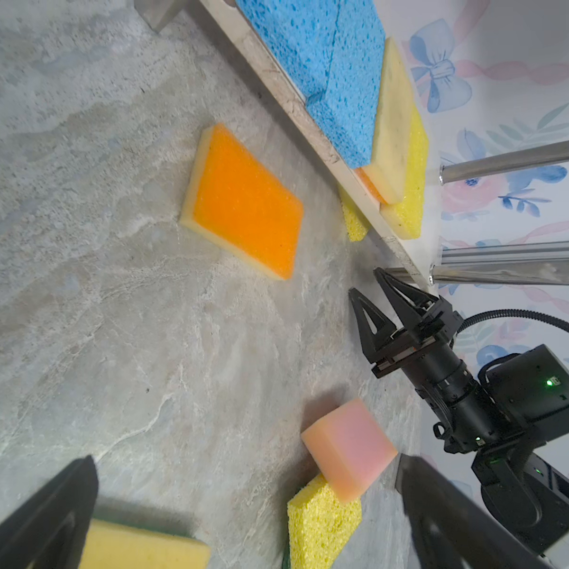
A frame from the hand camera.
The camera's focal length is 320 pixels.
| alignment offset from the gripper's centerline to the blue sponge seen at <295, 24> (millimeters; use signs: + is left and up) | (-30, 134) |
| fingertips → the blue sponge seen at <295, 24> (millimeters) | 215 |
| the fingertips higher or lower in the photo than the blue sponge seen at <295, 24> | lower |
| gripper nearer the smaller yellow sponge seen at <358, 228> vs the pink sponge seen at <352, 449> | pink sponge |
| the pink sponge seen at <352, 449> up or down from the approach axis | down |
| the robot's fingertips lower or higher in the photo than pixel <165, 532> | higher |
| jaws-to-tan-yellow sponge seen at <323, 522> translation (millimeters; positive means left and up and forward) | (-75, -237, 120) |
